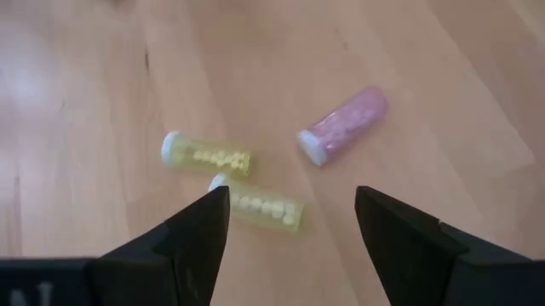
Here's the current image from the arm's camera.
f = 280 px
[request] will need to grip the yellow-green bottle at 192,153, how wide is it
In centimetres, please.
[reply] 2.1
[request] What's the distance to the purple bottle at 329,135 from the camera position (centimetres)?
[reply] 18.3
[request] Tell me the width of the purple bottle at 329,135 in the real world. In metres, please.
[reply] 0.024
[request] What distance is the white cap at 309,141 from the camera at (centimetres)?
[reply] 18.4
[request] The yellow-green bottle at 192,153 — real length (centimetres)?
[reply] 6.7
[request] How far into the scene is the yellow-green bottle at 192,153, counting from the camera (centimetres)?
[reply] 20.8
